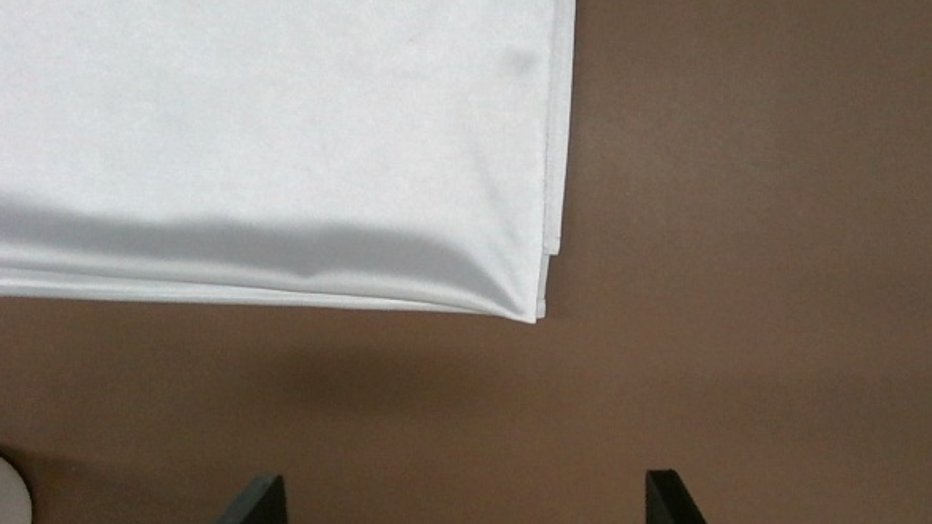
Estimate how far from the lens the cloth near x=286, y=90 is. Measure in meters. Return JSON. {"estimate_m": 0.344}
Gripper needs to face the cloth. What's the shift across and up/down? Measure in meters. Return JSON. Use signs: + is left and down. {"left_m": 0.113, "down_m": -0.133}
